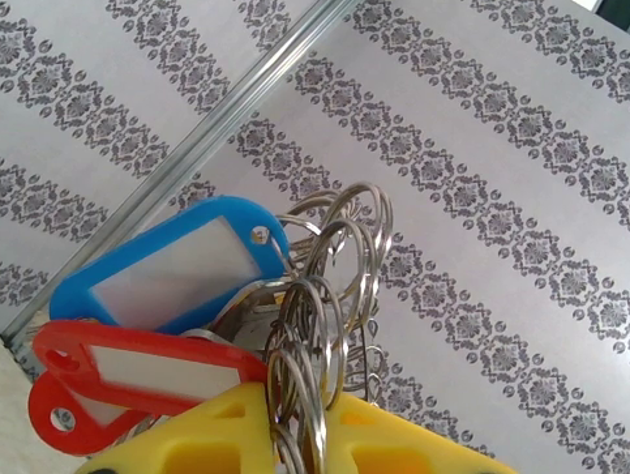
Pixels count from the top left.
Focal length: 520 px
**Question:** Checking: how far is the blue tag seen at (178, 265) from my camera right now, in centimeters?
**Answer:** ~10.8 cm

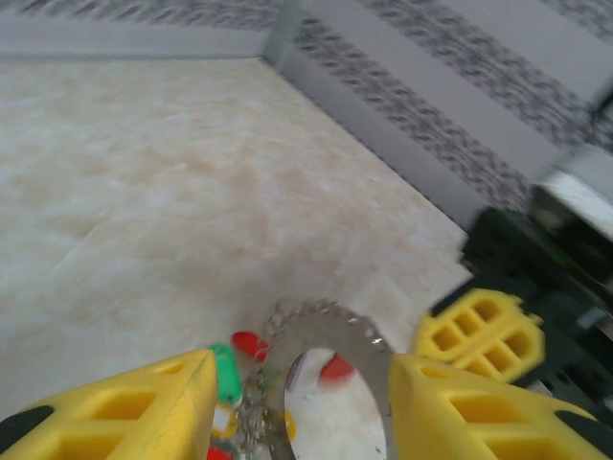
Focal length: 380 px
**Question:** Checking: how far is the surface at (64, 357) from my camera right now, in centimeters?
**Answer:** ~25.3 cm

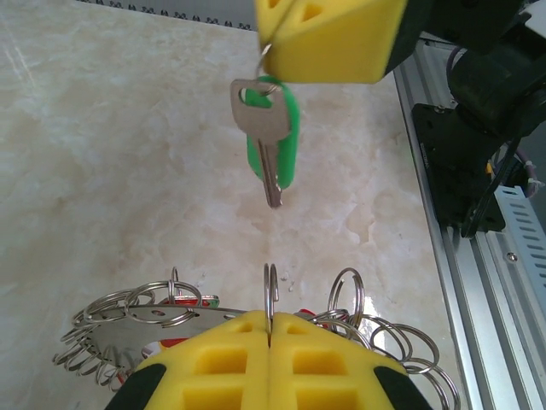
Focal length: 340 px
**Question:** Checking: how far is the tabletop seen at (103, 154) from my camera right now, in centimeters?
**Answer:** ~35.0 cm

